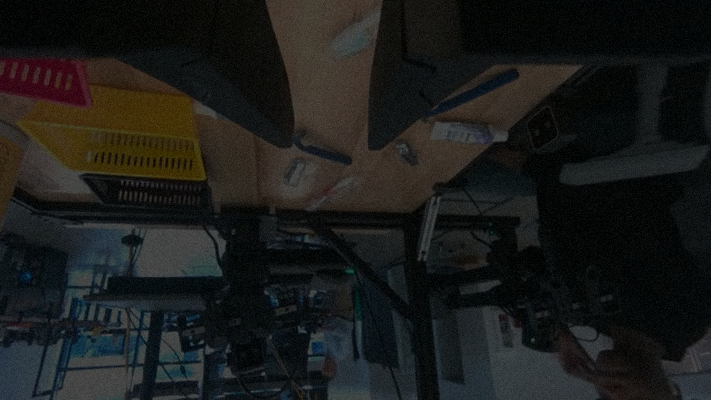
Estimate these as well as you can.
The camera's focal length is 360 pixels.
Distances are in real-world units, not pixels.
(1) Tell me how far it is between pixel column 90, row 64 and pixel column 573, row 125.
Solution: Approximately 50.1 cm.
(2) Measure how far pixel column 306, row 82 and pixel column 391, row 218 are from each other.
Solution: About 48.4 cm, straight-line.
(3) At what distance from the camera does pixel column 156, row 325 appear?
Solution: I'd estimate 140.0 cm.
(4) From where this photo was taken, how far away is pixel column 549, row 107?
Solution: Somewhere near 41.1 cm.
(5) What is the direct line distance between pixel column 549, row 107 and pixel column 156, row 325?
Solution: Best guess: 152.1 cm.
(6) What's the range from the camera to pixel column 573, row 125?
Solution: It's about 40.3 cm away.
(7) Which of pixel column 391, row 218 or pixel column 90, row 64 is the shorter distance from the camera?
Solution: Pixel column 90, row 64, by the look of it.
